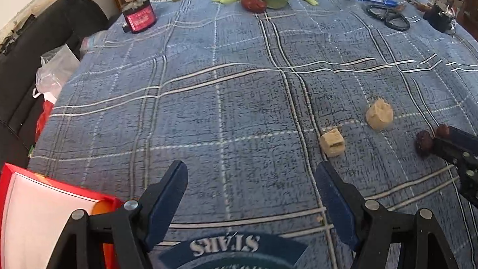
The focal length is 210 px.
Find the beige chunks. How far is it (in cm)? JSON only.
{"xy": [333, 141], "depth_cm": 14.5}
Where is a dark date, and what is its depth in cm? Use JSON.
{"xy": [424, 141], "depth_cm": 14.2}
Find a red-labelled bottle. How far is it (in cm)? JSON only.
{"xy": [139, 15], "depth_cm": 30.7}
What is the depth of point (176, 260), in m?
0.112
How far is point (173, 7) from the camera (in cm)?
37.5
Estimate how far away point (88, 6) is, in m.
0.801
